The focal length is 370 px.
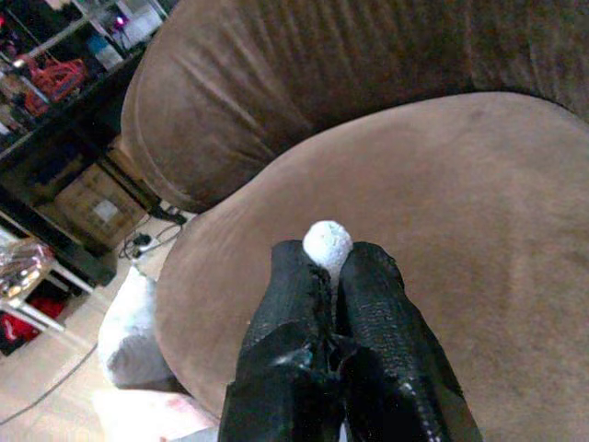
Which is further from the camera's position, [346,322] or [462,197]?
[462,197]

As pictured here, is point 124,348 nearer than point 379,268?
No

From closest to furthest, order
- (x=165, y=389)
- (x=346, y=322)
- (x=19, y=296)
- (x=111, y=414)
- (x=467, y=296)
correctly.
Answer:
(x=346, y=322) < (x=467, y=296) < (x=111, y=414) < (x=165, y=389) < (x=19, y=296)

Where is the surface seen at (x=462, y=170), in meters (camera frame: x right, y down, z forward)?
(0.178, -0.050, 0.390)

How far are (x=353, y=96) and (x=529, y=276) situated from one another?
1.428 feet

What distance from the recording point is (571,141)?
36.1cm

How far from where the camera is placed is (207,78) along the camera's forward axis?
0.676m

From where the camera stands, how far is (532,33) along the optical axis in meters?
0.373

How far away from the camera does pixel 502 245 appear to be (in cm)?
30.5

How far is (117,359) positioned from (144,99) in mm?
441

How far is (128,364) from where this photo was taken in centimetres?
56.0

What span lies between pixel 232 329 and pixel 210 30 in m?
0.533

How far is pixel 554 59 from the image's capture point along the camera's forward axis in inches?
14.16

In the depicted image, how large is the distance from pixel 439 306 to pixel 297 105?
0.495m

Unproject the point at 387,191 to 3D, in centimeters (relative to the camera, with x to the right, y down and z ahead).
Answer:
(10.6, -3.1, 42.0)

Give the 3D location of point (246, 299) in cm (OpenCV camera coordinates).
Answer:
(-5.4, 9.3, 42.3)

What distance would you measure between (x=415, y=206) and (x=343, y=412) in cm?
34.1

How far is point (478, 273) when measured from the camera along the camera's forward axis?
29.7 centimetres

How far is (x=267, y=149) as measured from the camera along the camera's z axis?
733 millimetres

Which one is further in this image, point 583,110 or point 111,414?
point 111,414

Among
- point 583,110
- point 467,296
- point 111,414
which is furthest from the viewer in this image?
point 111,414

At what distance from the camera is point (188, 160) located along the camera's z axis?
690 mm

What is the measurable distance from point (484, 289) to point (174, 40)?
0.652m
